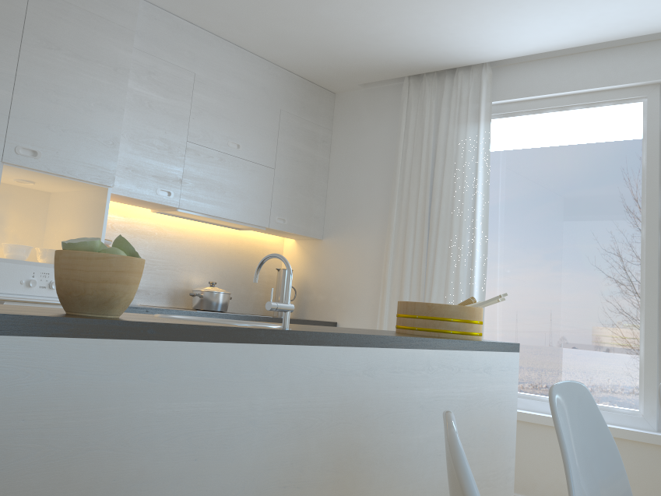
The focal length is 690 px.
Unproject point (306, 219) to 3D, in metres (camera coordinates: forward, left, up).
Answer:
(5.06, 0.18, 0.21)

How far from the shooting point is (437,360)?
2539mm

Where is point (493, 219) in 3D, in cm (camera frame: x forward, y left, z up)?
(449, -106, 19)

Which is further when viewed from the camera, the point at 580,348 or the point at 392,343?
the point at 580,348

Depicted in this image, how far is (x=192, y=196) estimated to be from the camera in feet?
13.8

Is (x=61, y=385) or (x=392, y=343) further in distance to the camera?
(x=392, y=343)

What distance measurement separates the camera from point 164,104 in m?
4.02

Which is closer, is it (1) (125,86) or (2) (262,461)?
(2) (262,461)

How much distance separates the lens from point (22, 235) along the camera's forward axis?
3.74 metres

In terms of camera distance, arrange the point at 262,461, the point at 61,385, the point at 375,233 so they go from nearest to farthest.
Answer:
the point at 61,385 < the point at 262,461 < the point at 375,233

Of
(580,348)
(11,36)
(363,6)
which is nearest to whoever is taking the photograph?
(11,36)

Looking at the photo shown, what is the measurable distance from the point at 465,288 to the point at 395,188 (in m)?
0.87

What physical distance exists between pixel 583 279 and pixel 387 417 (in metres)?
2.26

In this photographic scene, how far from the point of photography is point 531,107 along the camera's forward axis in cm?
438

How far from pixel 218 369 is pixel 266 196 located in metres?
3.10

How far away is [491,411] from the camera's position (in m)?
2.89

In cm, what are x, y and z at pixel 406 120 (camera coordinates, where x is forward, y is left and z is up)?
(482, -54, 90)

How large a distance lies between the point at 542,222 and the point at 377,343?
2.40 meters

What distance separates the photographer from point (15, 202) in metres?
3.70

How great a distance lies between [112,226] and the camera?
4203mm

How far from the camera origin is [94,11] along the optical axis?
11.2 ft

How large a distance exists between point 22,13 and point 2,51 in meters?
0.22

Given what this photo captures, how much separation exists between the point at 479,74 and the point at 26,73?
2.81 meters
